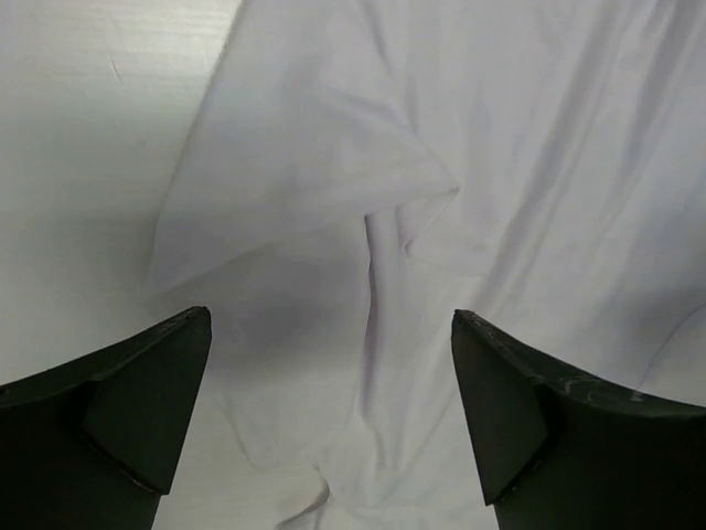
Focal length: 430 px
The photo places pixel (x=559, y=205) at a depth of 0.289 metres.
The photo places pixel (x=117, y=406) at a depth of 0.092 metres.
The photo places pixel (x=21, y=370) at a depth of 0.227 metres.
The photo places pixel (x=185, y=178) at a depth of 0.217 metres.
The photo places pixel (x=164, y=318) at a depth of 0.239 metres.
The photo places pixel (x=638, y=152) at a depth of 0.291 metres.
